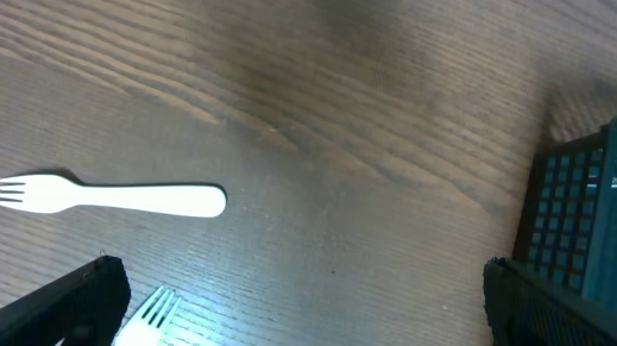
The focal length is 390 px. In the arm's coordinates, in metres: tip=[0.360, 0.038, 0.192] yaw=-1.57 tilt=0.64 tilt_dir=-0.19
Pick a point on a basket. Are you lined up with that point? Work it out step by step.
Basket: at (598, 230)
Going straight down, the gripper lands at: (261, 232)
Error right in the picture: about 0.207 m
Error up in the picture: about 0.005 m
Picture right, in the arm's axes = (cos(yaw), sin(yaw)) = (cos(-1.57), sin(-1.57)) = (0.001, -1.000)
Picture up, in the arm's axes = (-sin(yaw), cos(yaw)) = (1.000, 0.001)
Move = error right * picture right + error up * picture up = 0.207 * (0.001, -1.000) + 0.005 * (1.000, 0.001) = (0.005, -0.207) m
Goal = tip + move = (0.360, 0.038) + (0.005, -0.207) = (0.365, -0.169) m
Length of the move = sqrt(0.005^2 + (-0.207)^2) = 0.207 m
Lined up (within 0.02 m)? 0.207 >= 0.02, so no
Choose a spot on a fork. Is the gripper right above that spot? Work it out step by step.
Fork: at (45, 194)
Going straight down, the gripper lands at: (261, 232)
Error right in the picture: about -0.155 m
Error up in the picture: about 0.025 m
Picture right, in the arm's axes = (cos(yaw), sin(yaw)) = (cos(-1.57), sin(-1.57)) = (0.001, -1.000)
Picture up, in the arm's axes = (-sin(yaw), cos(yaw)) = (1.000, 0.001)
Move = error right * picture right + error up * picture up = -0.155 * (0.001, -1.000) + 0.025 * (1.000, 0.001) = (0.025, 0.155) m
Goal = tip + move = (0.360, 0.038) + (0.025, 0.155) = (0.385, 0.193) m
Length of the move = sqrt(0.025^2 + 0.155^2) = 0.157 m
Lined up (within 0.02 m)? 0.157 >= 0.02, so no
